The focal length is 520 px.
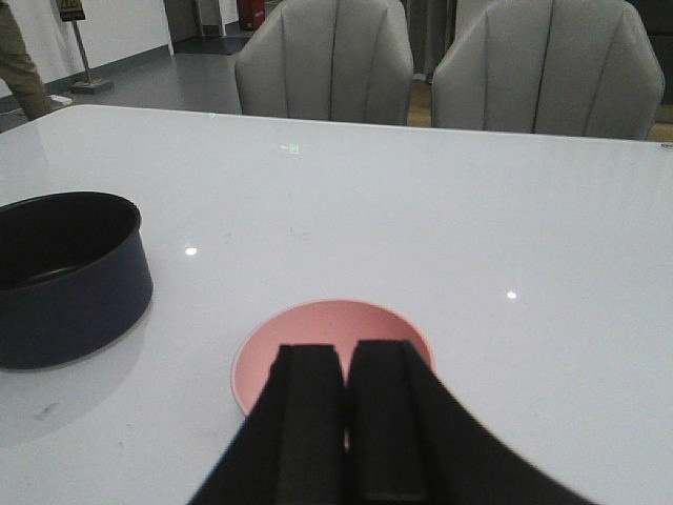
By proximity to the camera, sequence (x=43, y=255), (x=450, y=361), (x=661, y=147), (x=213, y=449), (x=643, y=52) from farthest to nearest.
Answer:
1. (x=643, y=52)
2. (x=661, y=147)
3. (x=43, y=255)
4. (x=450, y=361)
5. (x=213, y=449)

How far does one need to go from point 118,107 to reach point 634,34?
1.08 m

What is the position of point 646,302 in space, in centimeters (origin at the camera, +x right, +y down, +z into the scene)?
(28.5, 5.6, 47.6)

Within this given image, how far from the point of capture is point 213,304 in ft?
1.64

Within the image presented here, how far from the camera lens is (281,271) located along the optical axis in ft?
1.78

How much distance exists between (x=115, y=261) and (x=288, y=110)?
1.08 metres

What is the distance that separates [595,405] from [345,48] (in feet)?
3.84

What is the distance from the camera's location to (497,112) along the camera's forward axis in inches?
49.08

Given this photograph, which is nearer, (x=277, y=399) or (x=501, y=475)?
(x=501, y=475)

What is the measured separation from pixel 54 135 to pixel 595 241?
2.926 feet

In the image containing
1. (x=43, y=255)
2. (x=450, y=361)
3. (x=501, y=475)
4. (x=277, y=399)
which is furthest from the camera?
(x=43, y=255)

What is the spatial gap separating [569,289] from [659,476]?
0.20 m

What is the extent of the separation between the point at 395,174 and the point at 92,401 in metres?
0.49

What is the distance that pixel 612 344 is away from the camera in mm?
432

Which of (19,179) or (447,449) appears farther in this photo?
(19,179)

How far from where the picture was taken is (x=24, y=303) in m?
0.39

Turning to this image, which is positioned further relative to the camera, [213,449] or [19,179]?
[19,179]

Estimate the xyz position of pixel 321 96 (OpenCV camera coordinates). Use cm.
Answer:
(-3.3, -39.6, 142.2)

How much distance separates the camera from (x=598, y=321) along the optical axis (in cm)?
45.7

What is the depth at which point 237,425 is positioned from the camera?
1.222ft

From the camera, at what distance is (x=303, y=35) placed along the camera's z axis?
1374 mm

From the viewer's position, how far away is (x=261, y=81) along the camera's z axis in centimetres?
137.2

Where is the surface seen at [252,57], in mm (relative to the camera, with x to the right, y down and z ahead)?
(-208, -474, 1346)
